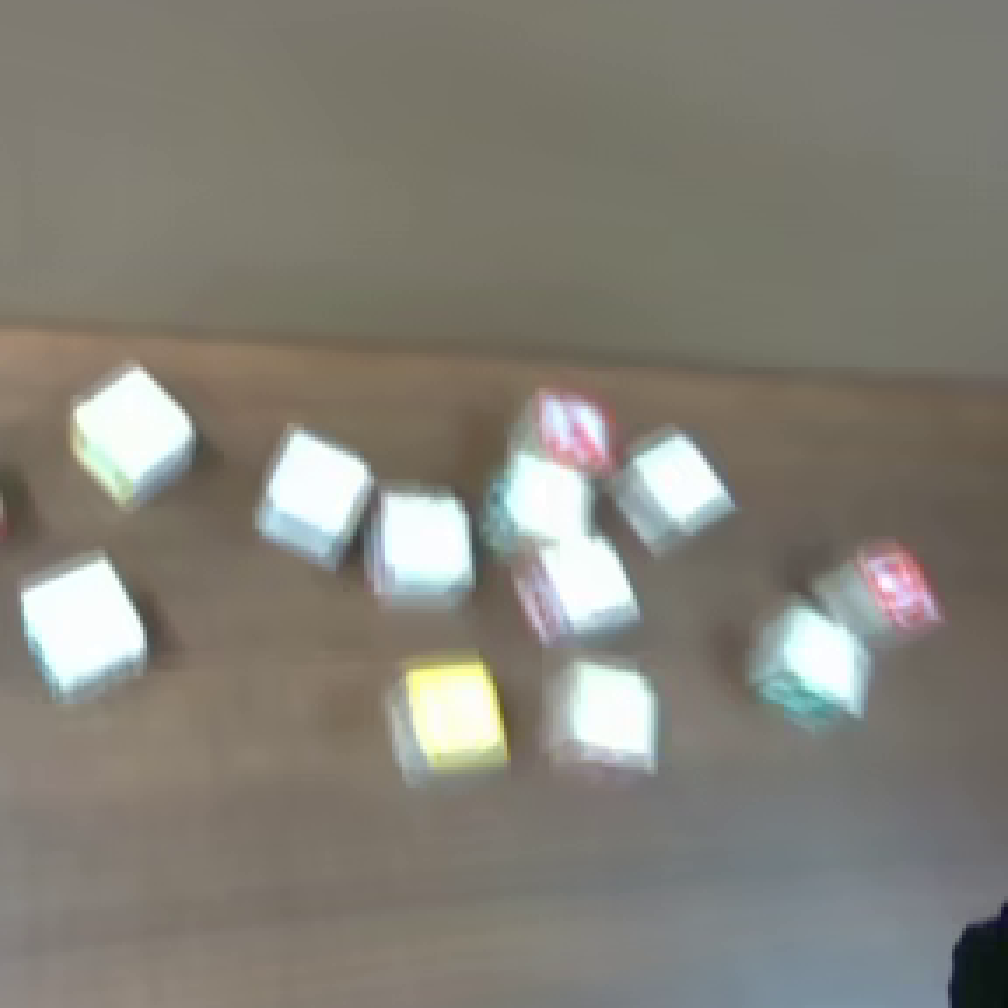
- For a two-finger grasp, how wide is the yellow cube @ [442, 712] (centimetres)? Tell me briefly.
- The yellow cube @ [442, 712] measures 3.6 centimetres across.
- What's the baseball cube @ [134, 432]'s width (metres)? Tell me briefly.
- The baseball cube @ [134, 432] is approximately 0.037 metres in width.
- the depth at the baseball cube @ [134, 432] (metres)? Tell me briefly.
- From the viewpoint of this photo, the baseball cube @ [134, 432] is 0.394 metres away.
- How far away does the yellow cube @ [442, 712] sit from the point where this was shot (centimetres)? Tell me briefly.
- From where the picture was taken, the yellow cube @ [442, 712] is about 38.9 centimetres away.
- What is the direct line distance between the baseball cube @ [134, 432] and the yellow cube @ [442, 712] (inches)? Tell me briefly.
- The 3D distance between the baseball cube @ [134, 432] and the yellow cube @ [442, 712] comes to 5.7 inches.
